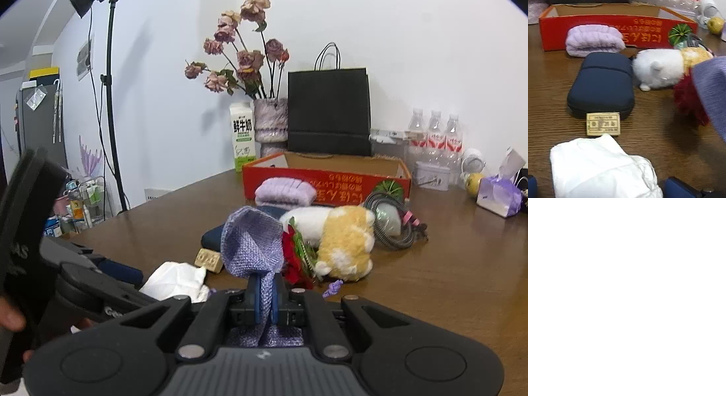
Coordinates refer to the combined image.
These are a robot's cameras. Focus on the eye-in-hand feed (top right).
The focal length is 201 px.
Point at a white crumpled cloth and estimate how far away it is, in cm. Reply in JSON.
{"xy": [605, 186], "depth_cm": 14.0}
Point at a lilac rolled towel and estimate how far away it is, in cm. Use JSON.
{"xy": [594, 40], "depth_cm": 31.3}
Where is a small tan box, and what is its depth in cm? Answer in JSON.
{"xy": [603, 124], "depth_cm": 18.6}
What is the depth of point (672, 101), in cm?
24.2
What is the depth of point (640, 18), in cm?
33.8
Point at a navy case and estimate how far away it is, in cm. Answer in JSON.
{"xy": [601, 84], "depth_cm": 21.6}
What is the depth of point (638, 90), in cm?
25.8
